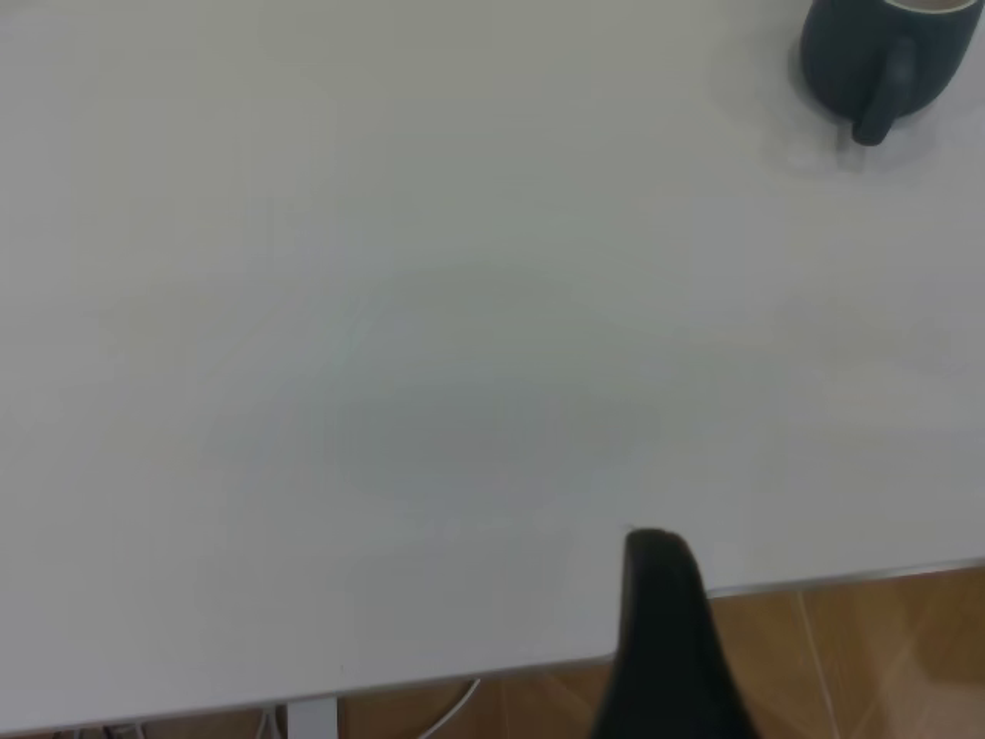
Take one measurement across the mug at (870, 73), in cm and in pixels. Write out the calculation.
Actual span ≈ 7.8 cm
Edges: (804, 73), (954, 73)
Span in the image = 954 - 804 = 150 px
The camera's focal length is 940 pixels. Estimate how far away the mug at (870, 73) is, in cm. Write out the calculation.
Distance from the camera = focal length × actual span / span in the image = 940 × 7.8 / 150 = 48.9 cm
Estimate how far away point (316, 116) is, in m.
0.557
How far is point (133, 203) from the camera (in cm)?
53.2
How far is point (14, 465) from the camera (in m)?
0.471
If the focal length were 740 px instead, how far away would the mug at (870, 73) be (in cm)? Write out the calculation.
Distance from the camera = focal length × actual span / span in the image = 740 × 7.8 / 150 = 38.5 cm
